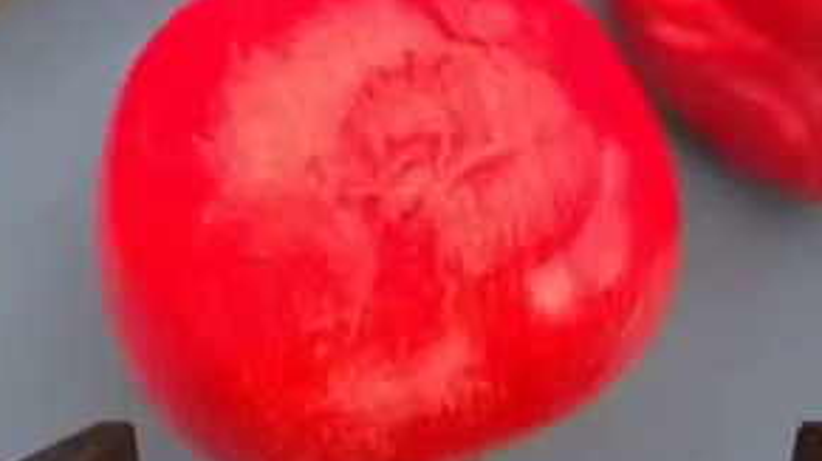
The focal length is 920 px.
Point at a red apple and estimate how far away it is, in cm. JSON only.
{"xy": [388, 205], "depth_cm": 10.3}
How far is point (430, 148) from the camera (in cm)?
10.5
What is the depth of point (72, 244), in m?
0.160
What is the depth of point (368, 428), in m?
0.105
